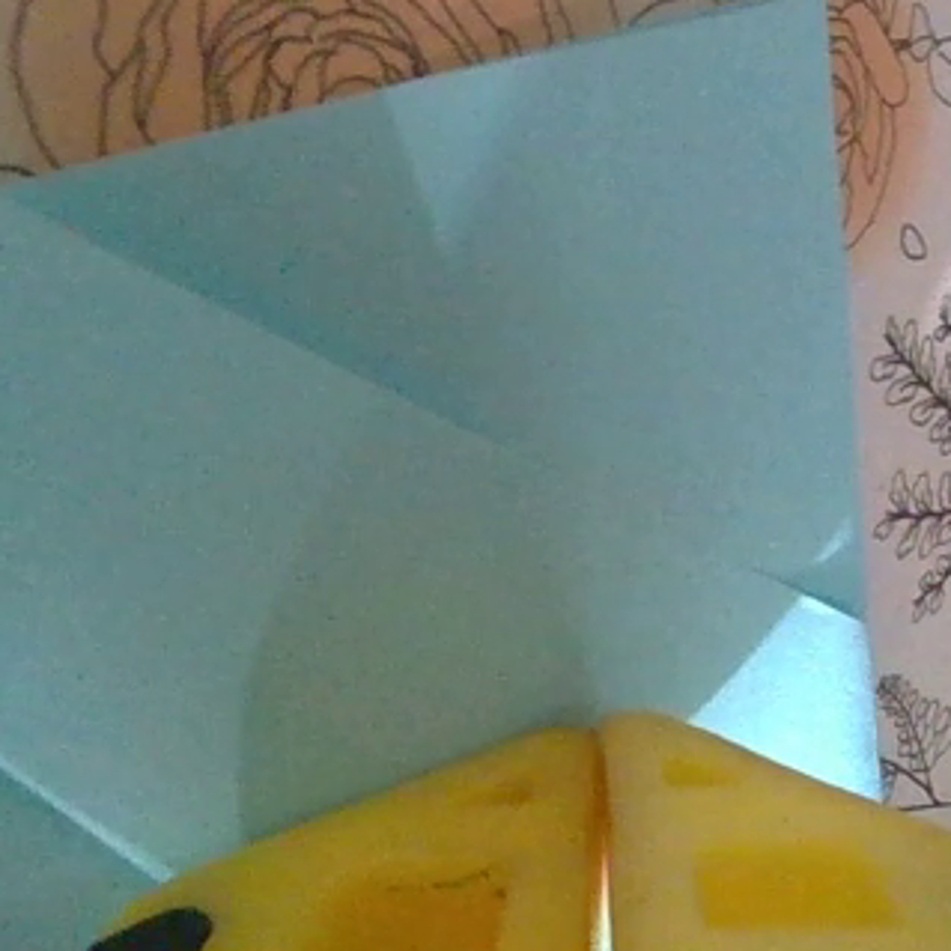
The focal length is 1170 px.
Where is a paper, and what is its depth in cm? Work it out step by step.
Location: (213, 585)
Endpoints: (57, 803), (277, 337)
Size in the image = √((277 − 57)² + (803 − 337)²) = 515 px
Actual size ≈ 3.0 cm
Distance = focal length × actual size ÷ size in the image = 1170 × 3.0 ÷ 515 = 6.8 cm
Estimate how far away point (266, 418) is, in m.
0.070
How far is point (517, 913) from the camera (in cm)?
6.3
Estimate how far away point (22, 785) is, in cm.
6.5
